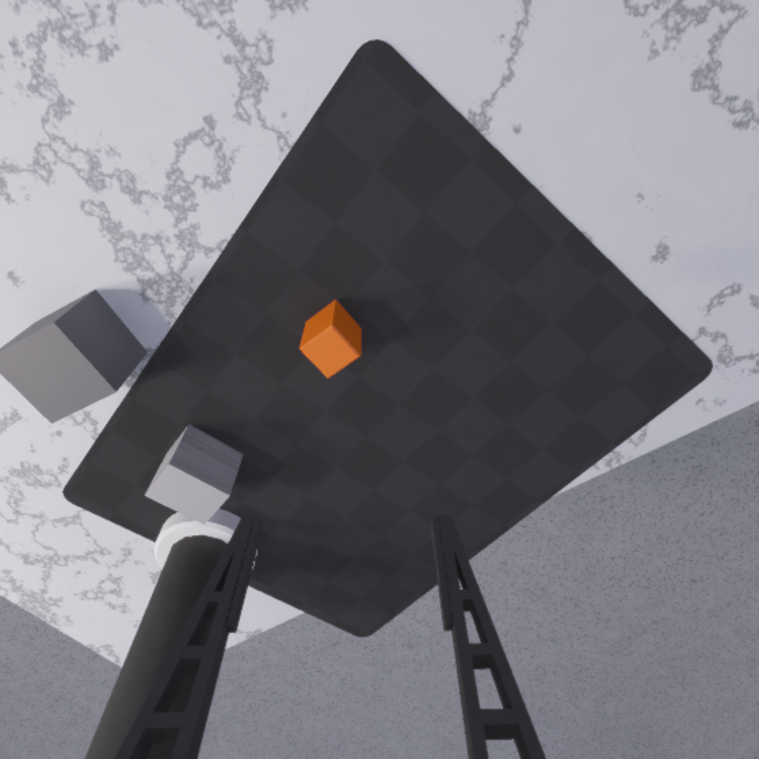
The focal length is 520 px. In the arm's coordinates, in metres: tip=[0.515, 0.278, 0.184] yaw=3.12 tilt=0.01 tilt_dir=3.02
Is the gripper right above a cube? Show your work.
Cube: at (71, 357)
Where the gripper would land: (358, 271)
Gap right in the picture: about -0.179 m
Gap up in the picture: about -0.035 m
Picture right, in the arm's axes = (cos(yaw), sin(yaw)) = (cos(3.12), sin(3.12)) = (-1.000, 0.022)
Picture up, in the arm's axes = (-sin(yaw), cos(yaw)) = (-0.022, -1.000)
Move = gap right * picture right + gap up * picture up = -0.179 * (-1.000, 0.022) + (-0.035) * (-0.022, -1.000) = (0.180, 0.031) m
New position = tip + move = (0.515, 0.278) + (0.180, 0.031) = (0.695, 0.309) m
Distance to move = sqrt(0.180^2 + 0.031^2) = 0.183 m
Lined up (within 0.02 m)? 0.183 >= 0.02, so no
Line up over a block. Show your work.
Block: at (331, 339)
Where the gripper would land: (358, 271)
Gap right in the picture: about -0.017 m
Gap up in the picture: about -0.030 m
Picture right, in the arm's axes = (cos(yaw), sin(yaw)) = (cos(3.12), sin(3.12)) = (-1.000, 0.022)
Picture up, in the arm's axes = (-sin(yaw), cos(yaw)) = (-0.022, -1.000)
Move = gap right * picture right + gap up * picture up = -0.017 * (-1.000, 0.022) + (-0.030) * (-0.022, -1.000) = (0.018, 0.030) m
New position = tip + move = (0.515, 0.278) + (0.018, 0.030) = (0.533, 0.308) m
Distance to move = sqrt(0.018^2 + 0.030^2) = 0.035 m
Already lined up (within 0.02 m)? 0.035 >= 0.02, so no
